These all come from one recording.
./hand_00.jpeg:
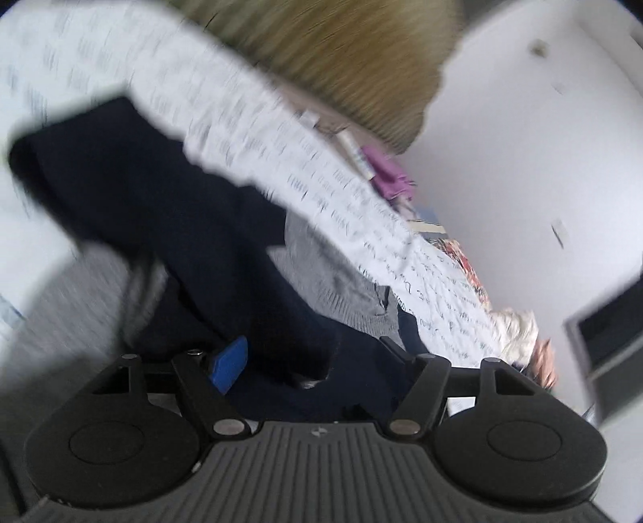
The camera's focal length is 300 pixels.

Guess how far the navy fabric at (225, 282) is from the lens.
Along the camera's viewing axis, the navy fabric at (225, 282) is 17.8 cm out.
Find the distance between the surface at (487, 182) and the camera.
The scene depth at the surface at (487, 182) is 177.7 cm.
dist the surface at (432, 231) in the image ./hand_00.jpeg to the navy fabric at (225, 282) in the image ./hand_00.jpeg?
distance from the surface at (432, 231) in the image ./hand_00.jpeg to the navy fabric at (225, 282) in the image ./hand_00.jpeg is roughly 124.0 cm
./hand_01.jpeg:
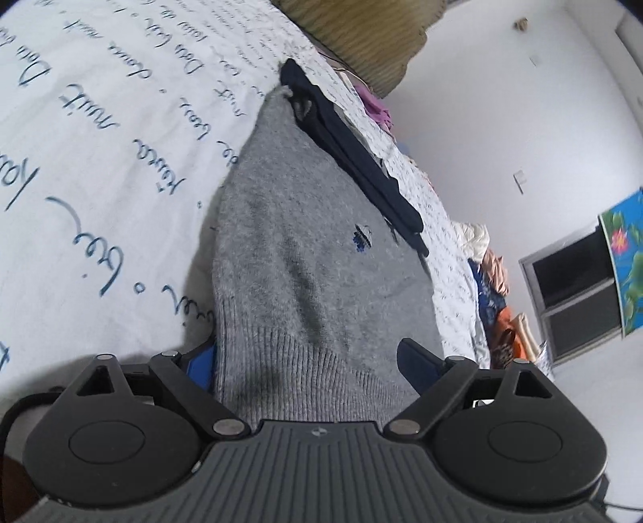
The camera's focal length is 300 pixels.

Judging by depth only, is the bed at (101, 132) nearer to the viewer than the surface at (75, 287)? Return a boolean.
False
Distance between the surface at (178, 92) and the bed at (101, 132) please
The bed at (101, 132) lies at a distance from the surface at (178, 92) of about 8.8 cm.
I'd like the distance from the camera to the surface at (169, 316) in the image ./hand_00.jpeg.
The depth of the surface at (169, 316) in the image ./hand_00.jpeg is 14.6 cm.
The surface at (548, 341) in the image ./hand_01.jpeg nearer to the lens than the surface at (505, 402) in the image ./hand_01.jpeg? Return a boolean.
False
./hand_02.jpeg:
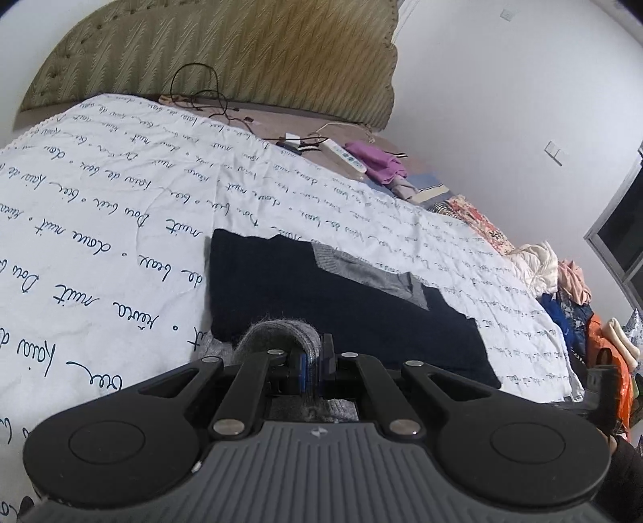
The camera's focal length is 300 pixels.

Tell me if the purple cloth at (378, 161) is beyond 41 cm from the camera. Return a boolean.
True
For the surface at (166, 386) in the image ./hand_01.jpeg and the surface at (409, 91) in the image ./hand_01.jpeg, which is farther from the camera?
Of the pair the surface at (166, 386) in the image ./hand_01.jpeg and the surface at (409, 91) in the image ./hand_01.jpeg, the one farther out is the surface at (409, 91) in the image ./hand_01.jpeg.
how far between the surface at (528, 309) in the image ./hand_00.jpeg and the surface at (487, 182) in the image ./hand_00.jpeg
The distance of the surface at (528, 309) in the image ./hand_00.jpeg from the surface at (487, 182) in the image ./hand_00.jpeg is about 93.0 cm.
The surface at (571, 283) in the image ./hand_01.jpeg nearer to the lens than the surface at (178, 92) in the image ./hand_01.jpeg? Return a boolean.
False
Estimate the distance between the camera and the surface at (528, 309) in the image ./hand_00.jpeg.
The estimated depth of the surface at (528, 309) in the image ./hand_00.jpeg from the camera is 171.2 cm.
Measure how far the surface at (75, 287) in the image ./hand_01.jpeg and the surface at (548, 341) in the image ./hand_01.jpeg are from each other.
The straight-line distance between the surface at (75, 287) in the image ./hand_01.jpeg and the surface at (548, 341) in the image ./hand_01.jpeg is 302.3 cm.
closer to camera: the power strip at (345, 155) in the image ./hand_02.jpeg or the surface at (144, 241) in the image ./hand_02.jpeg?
Between the power strip at (345, 155) in the image ./hand_02.jpeg and the surface at (144, 241) in the image ./hand_02.jpeg, the one more in the foreground is the surface at (144, 241) in the image ./hand_02.jpeg.
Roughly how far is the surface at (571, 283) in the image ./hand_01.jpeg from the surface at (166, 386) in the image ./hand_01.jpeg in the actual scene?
A string stretched from the surface at (571, 283) in the image ./hand_01.jpeg to the surface at (166, 386) in the image ./hand_01.jpeg would measure 290.4 cm.
